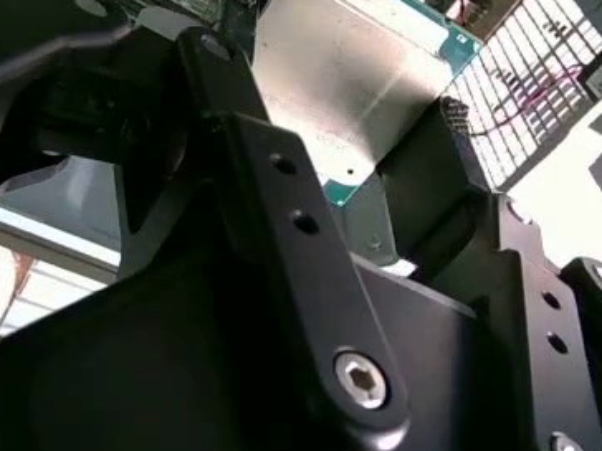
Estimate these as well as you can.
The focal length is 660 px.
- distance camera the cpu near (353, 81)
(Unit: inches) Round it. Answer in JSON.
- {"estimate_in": 6}
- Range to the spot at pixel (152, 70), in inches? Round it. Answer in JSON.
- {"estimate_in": 4}
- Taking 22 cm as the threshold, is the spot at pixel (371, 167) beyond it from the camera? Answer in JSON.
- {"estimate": false}
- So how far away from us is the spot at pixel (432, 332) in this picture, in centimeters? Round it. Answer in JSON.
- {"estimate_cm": 9}
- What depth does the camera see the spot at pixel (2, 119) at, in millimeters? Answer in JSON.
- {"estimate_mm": 93}
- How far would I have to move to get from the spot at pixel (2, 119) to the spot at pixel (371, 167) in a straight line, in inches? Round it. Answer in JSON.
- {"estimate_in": 4}
